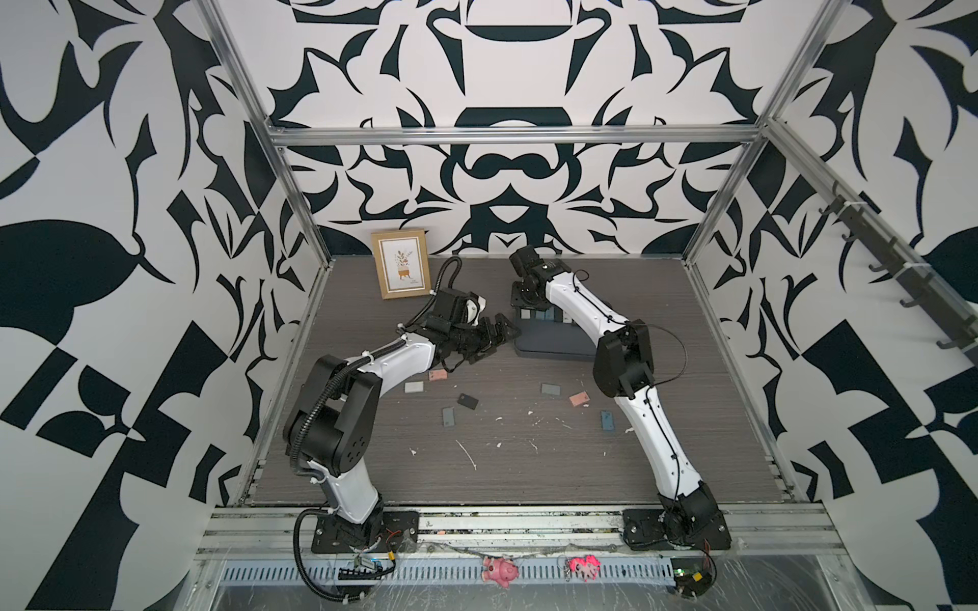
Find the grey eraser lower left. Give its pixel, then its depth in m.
(447, 413), 0.901 m
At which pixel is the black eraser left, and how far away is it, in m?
(467, 401), 0.930 m
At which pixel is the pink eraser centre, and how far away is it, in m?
(581, 397), 0.928 m
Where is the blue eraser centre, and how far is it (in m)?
(606, 416), 0.895 m
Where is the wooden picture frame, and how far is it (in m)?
(403, 264), 1.081 m
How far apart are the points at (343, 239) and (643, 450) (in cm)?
101.3
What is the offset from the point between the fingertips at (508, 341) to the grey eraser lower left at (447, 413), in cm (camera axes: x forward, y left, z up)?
0.1, 14.1, -16.9
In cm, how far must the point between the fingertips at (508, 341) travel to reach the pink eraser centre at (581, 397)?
22.7
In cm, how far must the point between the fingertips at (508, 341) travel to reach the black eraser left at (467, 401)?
18.0
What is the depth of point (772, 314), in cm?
91.9
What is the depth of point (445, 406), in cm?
92.2
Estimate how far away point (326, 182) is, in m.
1.056
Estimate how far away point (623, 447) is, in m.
0.862
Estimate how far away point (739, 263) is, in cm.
104.0
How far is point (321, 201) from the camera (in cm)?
110.6
